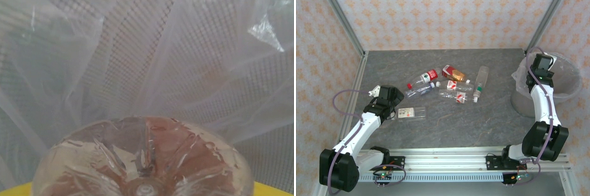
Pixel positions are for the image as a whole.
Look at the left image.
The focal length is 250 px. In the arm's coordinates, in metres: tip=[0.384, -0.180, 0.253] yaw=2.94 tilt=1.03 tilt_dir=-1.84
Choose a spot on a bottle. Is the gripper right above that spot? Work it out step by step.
Bottle: pixel (141, 177)
Going straight down, the gripper lands at: (144, 185)
Error right in the picture ≈ -0.003 m
Error up in the picture ≈ -0.004 m
Picture right, in the arm's axes = (cos(yaw), sin(yaw)) = (cos(2.94), sin(2.94)) = (-0.980, 0.200)
Picture up, in the arm's axes = (-sin(yaw), cos(yaw)) = (-0.200, -0.980)
Move = error right × picture right + error up × picture up = -0.003 × (-0.980, 0.200) + (-0.004) × (-0.200, -0.980) = (0.004, 0.003) m
New position = tip + move = (0.384, -0.180) + (0.004, 0.003) = (0.388, -0.177) m
Length of the move = √(0.004² + 0.003²) = 0.005 m
Lined up (within 0.02 m)? 0.005 < 0.02, so yes
